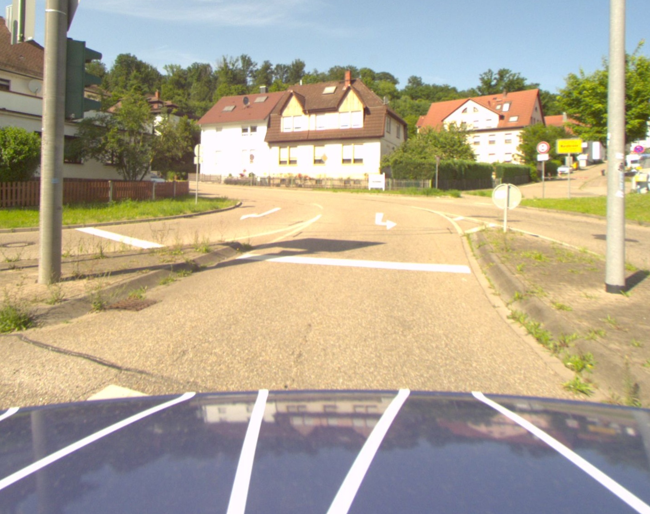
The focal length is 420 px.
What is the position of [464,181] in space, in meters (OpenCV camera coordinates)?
(12.56, -7.17, 40.16)

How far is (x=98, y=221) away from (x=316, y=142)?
28.7 metres

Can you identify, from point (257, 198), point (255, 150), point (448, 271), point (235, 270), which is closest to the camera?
point (235, 270)

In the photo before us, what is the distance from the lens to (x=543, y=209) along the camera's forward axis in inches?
774

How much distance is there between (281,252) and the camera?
953 cm

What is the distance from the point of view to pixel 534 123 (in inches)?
2605

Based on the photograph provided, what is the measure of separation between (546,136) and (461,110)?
1456 cm

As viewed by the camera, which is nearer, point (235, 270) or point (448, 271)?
point (235, 270)

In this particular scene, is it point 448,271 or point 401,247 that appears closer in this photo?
point 448,271

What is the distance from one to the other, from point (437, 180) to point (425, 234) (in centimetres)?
2425

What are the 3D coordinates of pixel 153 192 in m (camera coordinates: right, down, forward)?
(-8.65, -3.11, 19.57)

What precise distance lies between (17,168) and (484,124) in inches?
2635

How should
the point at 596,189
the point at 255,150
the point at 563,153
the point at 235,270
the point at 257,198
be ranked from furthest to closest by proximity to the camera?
the point at 596,189, the point at 255,150, the point at 257,198, the point at 563,153, the point at 235,270

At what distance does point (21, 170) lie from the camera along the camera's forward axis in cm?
1375

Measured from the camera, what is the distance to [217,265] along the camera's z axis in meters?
7.88

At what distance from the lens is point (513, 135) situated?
214 ft

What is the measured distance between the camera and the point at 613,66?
5.12 m

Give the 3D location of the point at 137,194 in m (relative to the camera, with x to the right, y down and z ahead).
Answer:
(-8.97, -2.87, 18.61)

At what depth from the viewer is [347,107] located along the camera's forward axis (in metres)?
37.7

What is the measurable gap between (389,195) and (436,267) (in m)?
23.6

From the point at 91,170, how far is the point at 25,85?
700 cm

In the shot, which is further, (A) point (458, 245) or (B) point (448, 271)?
(A) point (458, 245)

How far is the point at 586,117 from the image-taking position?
20.9 meters
